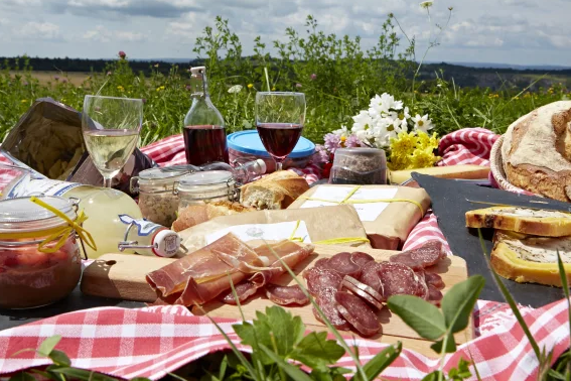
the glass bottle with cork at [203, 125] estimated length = 14 centimeters.
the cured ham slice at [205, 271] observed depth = 83 centimeters.
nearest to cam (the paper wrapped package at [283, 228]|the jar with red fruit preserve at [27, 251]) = The jar with red fruit preserve.
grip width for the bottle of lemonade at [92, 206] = 7 centimeters.
